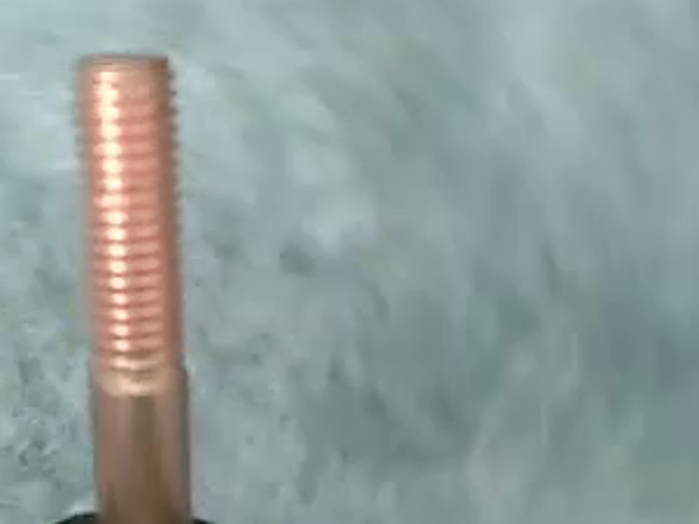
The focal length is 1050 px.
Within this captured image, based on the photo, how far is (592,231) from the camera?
166mm

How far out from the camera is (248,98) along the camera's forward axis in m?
0.155

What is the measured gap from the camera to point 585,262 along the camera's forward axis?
0.167m

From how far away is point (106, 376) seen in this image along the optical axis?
0.099 m

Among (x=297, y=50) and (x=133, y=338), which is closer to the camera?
(x=133, y=338)

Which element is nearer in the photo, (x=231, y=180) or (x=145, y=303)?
(x=145, y=303)

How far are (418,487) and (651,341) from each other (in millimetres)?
44

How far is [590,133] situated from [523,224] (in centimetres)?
1.6

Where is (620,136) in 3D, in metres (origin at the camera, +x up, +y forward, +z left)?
(0.018, 0.161, -0.038)

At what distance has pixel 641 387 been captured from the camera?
0.577ft

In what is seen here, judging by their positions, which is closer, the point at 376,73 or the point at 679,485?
the point at 376,73

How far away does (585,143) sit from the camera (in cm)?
16.1

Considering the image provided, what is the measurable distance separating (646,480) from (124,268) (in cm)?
11.7

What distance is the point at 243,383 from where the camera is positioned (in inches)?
6.71

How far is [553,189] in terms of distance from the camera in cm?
16.3

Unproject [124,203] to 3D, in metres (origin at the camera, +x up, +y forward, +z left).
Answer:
(0.005, 0.093, 0.020)

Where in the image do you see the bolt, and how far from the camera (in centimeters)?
[129,327], 9.6 centimeters

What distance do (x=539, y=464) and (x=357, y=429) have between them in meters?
0.031
